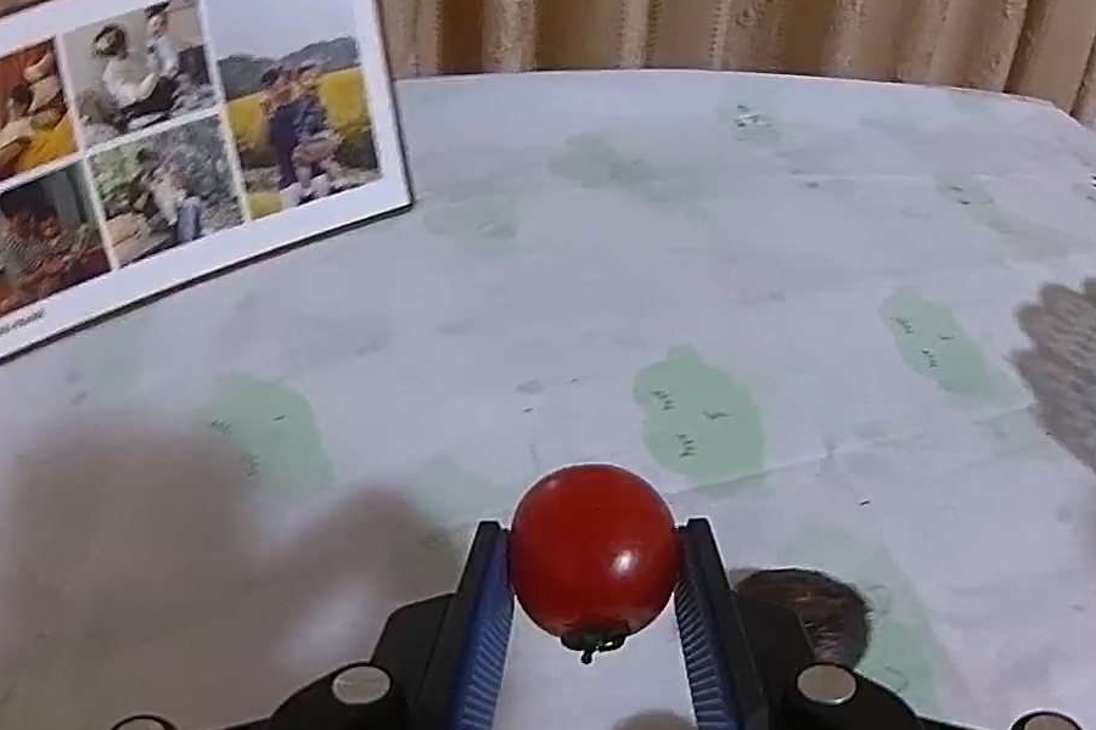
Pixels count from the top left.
<question>Measure the width of the red tomato at pixel x=597, y=550 from the image. Round it.</question>
<answer>3 cm</answer>
